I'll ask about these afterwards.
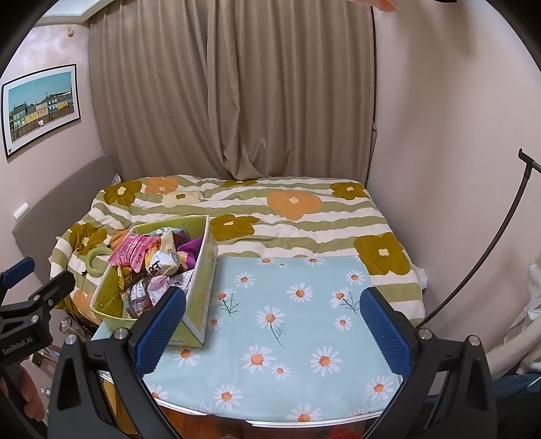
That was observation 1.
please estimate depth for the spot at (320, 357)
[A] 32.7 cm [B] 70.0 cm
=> A
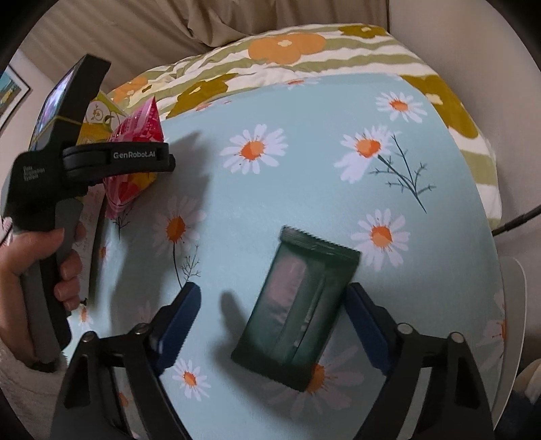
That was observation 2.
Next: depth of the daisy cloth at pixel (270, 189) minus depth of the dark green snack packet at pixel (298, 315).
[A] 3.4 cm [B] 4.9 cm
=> A
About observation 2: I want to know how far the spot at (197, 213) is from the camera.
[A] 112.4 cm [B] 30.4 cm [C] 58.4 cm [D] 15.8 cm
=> D
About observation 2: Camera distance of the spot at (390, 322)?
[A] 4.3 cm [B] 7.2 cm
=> B
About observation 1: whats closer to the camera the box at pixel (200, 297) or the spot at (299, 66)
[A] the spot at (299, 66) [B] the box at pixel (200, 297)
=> B
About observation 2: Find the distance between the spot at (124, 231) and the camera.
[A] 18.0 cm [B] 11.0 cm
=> A
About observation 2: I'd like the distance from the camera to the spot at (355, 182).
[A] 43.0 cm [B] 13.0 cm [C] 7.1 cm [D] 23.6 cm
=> B
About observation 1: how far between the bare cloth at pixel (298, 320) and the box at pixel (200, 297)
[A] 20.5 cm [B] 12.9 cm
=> A
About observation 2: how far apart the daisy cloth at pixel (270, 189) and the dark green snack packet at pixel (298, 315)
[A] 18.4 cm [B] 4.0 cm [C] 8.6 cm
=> C
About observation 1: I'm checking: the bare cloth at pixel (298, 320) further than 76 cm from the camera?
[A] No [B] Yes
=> A
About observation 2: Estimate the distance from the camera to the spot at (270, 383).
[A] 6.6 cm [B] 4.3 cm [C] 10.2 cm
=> C
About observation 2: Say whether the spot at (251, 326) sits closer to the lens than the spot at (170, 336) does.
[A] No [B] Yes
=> A
